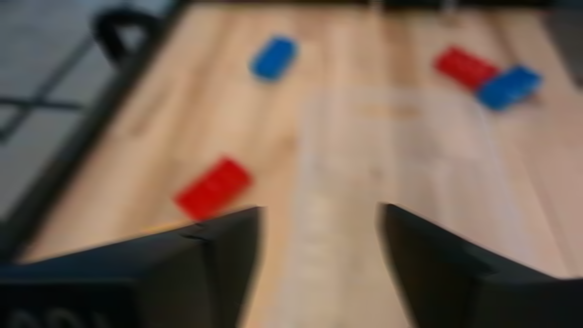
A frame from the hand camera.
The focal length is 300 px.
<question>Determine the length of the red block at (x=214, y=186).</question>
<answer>Approx. 6.2 centimetres.</answer>
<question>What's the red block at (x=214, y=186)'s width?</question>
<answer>Approx. 3.4 centimetres.</answer>
